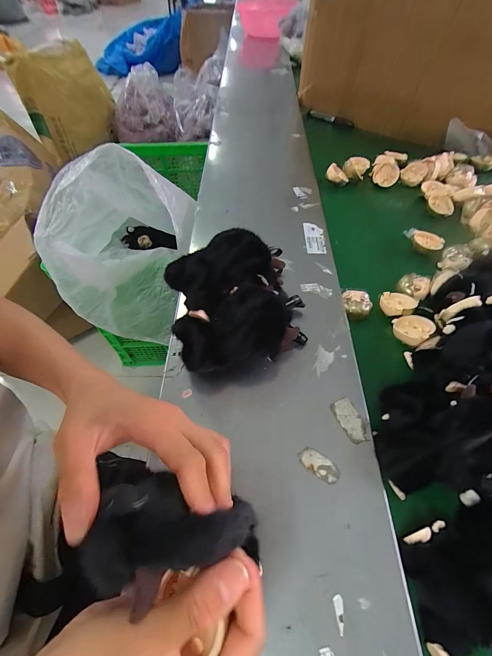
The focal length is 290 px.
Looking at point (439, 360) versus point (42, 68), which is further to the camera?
point (42, 68)

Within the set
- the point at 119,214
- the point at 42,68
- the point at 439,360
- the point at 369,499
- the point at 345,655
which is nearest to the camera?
the point at 345,655

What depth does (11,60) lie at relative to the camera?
1072mm

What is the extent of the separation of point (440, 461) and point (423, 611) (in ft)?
0.39

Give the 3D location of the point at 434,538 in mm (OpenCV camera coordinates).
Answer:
(173, 193, 266)

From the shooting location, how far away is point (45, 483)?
1.160ft

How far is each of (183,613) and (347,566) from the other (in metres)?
0.17

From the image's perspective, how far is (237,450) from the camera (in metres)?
0.30

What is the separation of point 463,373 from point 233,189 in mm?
903

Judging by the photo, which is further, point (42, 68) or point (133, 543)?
point (42, 68)

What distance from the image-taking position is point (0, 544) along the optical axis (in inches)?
11.85

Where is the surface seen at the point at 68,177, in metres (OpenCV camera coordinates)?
(-0.264, -0.223, 0.430)

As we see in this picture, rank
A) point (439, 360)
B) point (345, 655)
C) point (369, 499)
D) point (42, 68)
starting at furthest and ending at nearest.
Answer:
point (42, 68), point (439, 360), point (369, 499), point (345, 655)

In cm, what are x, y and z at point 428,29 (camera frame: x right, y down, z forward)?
(41.9, -68.4, 66.6)

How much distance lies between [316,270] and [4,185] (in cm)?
99.3

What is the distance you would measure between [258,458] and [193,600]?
0.15m

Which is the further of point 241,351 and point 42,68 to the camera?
point 42,68

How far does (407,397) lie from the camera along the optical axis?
319 millimetres

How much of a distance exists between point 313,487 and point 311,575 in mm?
67

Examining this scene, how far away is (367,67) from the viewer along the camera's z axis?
0.75 meters

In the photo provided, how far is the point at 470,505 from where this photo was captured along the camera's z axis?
0.29m

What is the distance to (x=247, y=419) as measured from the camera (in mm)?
323

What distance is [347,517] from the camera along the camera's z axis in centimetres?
27.1
